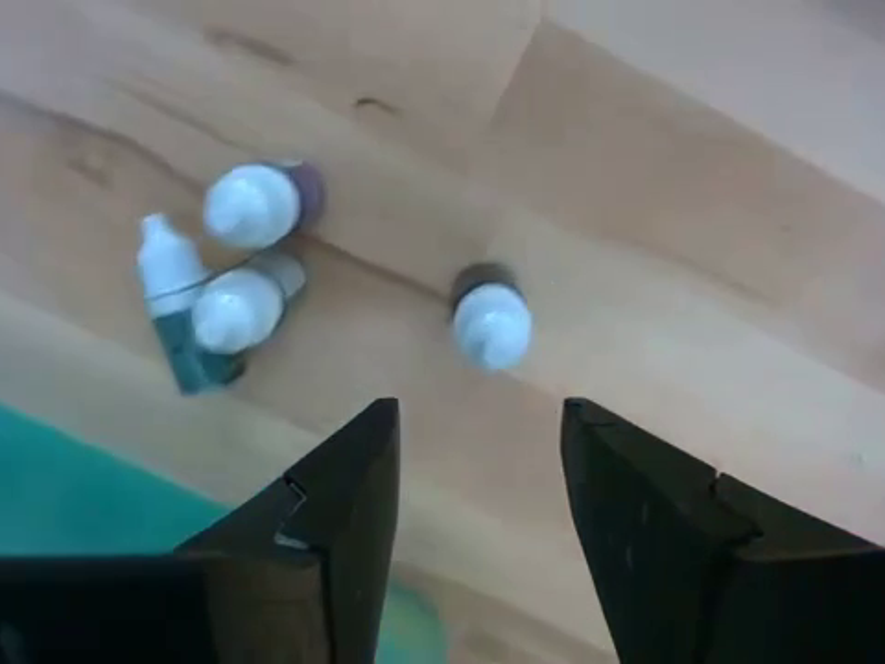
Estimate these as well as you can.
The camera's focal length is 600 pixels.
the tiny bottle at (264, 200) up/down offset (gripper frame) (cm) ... 4 up
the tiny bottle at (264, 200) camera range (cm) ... 13
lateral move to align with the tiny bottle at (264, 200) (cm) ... 5 to the left
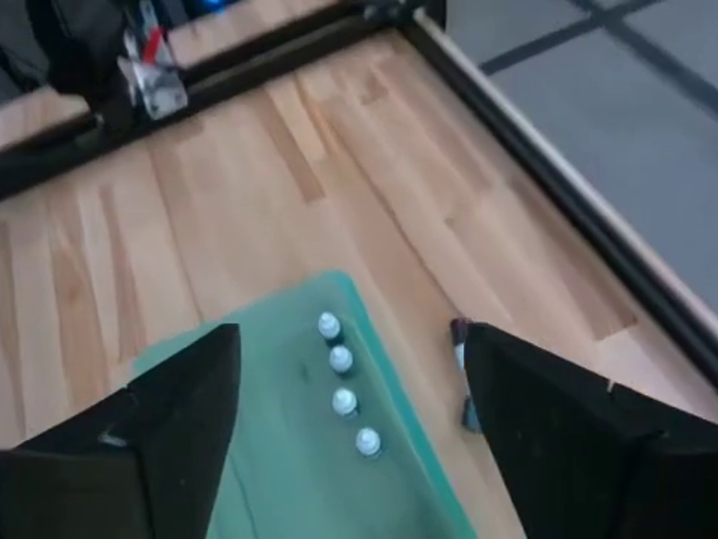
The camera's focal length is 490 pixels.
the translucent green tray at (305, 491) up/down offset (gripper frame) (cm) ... 24 down
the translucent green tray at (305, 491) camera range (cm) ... 38
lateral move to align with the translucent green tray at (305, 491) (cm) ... 2 to the left
